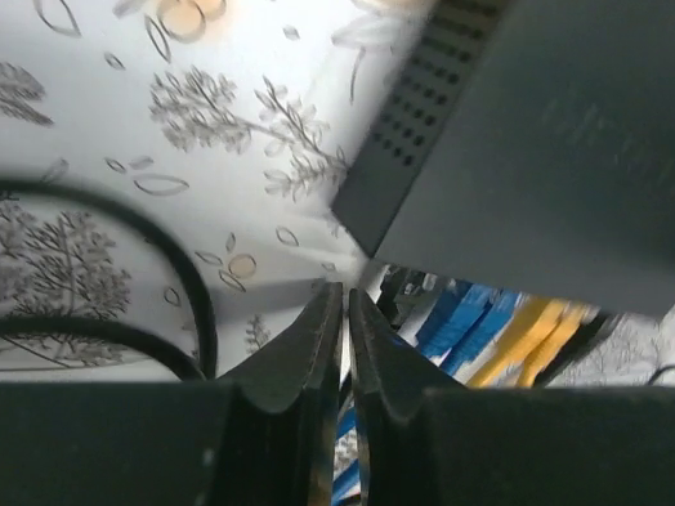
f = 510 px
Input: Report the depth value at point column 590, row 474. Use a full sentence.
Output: The picture puts point column 590, row 474 at a depth of 3.0 centimetres.
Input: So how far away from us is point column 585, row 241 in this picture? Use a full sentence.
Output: Point column 585, row 241 has a depth from the camera of 15.3 centimetres.
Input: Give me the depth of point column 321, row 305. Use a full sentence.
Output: The camera is separated from point column 321, row 305 by 12.4 centimetres.
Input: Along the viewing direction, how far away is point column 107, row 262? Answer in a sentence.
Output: The camera's distance to point column 107, row 262 comes out to 11.8 centimetres.
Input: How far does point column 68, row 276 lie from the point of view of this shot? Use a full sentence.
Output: Point column 68, row 276 lies at roughly 11.6 centimetres from the camera.
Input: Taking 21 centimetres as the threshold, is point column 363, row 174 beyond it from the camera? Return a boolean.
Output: False
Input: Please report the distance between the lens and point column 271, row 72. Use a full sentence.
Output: The distance between the lens and point column 271, row 72 is 10.9 centimetres.
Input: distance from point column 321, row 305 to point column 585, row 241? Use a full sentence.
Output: In the real scene, point column 321, row 305 and point column 585, row 241 are separated by 8.7 centimetres, point to point.
